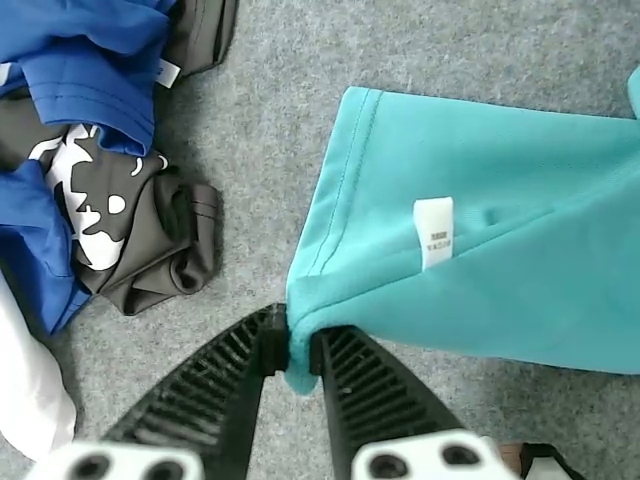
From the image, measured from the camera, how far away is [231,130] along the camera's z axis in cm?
26.7

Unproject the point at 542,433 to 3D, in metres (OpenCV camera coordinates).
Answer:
(0.114, 0.097, 0.223)

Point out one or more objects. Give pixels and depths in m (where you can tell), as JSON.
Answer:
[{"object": "dark printed shirt", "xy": [130, 214], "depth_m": 0.246}, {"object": "white label", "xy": [435, 232]}]

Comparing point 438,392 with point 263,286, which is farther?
point 263,286

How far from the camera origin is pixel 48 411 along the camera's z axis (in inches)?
10.83

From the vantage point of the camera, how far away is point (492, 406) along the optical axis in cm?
22.9

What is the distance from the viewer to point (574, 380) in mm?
220

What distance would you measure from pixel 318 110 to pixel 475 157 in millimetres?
90

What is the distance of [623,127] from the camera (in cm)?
19.5

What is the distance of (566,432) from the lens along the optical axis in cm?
22.1

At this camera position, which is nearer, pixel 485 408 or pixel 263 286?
pixel 485 408

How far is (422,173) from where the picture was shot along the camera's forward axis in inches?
8.41

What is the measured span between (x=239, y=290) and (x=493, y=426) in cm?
15.2

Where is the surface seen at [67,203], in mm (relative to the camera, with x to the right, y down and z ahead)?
(-134, -18, 253)

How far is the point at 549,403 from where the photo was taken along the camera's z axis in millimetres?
222

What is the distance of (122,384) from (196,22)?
0.224 meters

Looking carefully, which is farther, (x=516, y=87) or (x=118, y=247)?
(x=118, y=247)
